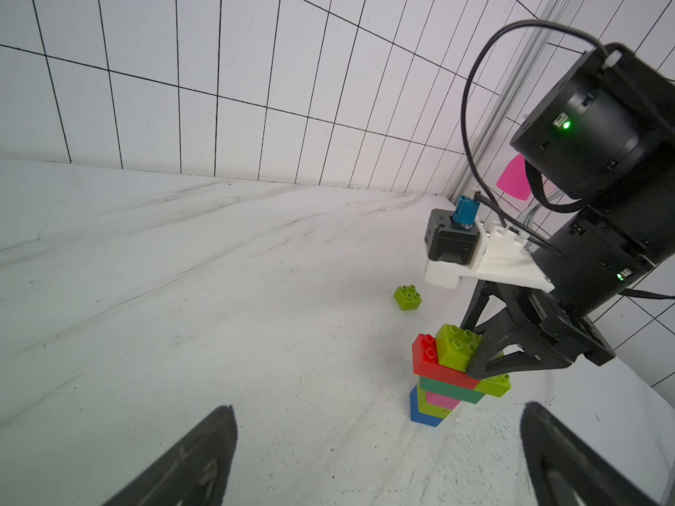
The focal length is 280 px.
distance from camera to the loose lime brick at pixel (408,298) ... 42.0 cm
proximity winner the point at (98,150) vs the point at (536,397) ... the point at (536,397)
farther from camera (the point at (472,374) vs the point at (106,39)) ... the point at (106,39)
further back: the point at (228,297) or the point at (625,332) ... the point at (625,332)
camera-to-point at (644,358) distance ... 49.4 cm
